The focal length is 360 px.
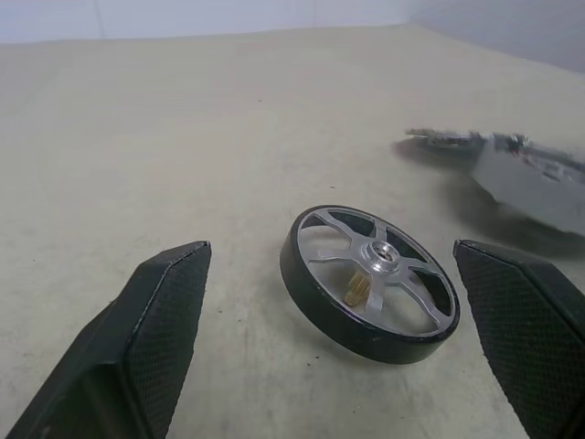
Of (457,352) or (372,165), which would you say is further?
(372,165)

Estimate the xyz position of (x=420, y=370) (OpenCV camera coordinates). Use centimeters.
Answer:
(4.7, 5.5, 13.2)

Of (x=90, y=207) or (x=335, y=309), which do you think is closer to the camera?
(x=335, y=309)

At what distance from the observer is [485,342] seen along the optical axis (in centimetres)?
8.7

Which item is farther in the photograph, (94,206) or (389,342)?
(94,206)

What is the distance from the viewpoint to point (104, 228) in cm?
17.8

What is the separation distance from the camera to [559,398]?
0.063 m

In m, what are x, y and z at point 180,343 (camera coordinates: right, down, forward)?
(-0.024, 0.026, 0.078)

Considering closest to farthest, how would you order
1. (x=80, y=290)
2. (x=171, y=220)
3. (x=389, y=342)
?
(x=389, y=342) < (x=80, y=290) < (x=171, y=220)

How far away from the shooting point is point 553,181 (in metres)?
0.178

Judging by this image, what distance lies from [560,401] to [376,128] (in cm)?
26.3

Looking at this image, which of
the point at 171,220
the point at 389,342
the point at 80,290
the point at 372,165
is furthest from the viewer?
the point at 372,165

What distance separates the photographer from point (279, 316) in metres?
0.146

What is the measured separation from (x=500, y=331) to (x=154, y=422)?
0.243 feet

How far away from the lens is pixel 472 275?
0.094 meters

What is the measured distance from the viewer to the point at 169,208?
0.194 m

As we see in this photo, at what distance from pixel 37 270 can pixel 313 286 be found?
0.120 metres

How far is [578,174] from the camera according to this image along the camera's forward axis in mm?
188

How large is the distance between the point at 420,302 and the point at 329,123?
203 mm

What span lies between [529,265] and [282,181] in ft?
0.543

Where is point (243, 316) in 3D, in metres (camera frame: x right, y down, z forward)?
(-0.019, 0.038, 0.144)

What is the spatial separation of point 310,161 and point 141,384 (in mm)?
204

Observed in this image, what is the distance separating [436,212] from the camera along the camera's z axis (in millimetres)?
212
